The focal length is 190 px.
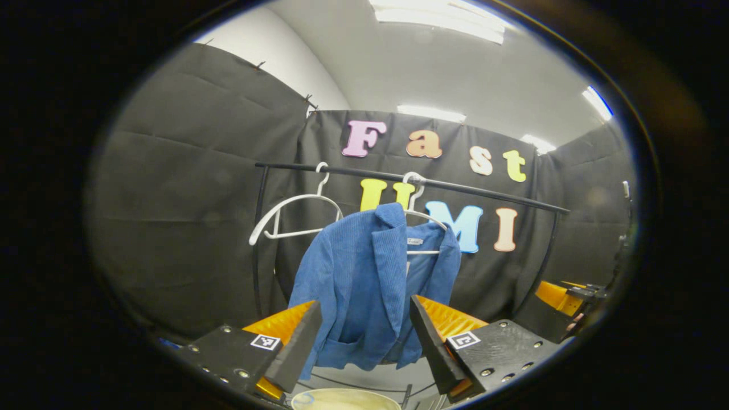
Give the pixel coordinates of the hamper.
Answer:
[344, 398]

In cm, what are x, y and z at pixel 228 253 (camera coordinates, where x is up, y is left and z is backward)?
(-28.9, 74.8, -77.1)

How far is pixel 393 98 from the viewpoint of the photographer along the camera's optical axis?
8.330ft

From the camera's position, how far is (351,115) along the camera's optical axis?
126.7 centimetres

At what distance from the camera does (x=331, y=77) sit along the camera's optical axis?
2096 millimetres

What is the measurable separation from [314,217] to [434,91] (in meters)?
2.646

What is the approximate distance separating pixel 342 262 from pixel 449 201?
0.918 meters

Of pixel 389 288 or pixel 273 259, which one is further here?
pixel 273 259

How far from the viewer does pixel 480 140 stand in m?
1.101

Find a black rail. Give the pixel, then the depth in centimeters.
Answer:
(455,188), 38.8 centimeters

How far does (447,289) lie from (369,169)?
3.183 feet

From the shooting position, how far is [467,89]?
1.719 metres

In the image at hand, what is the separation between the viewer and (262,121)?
92.6 centimetres

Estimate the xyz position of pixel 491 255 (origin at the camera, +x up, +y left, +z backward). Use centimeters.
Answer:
(-29.2, -68.8, -77.3)

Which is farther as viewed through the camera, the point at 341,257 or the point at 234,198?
the point at 234,198

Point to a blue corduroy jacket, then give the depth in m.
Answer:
(370, 285), 0.332 m

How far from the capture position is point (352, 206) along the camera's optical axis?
1152 millimetres

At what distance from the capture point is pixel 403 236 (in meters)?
0.332

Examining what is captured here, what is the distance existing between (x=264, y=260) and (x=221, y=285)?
0.375 meters

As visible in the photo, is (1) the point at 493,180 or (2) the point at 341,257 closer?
(2) the point at 341,257

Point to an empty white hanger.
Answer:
(293, 213)
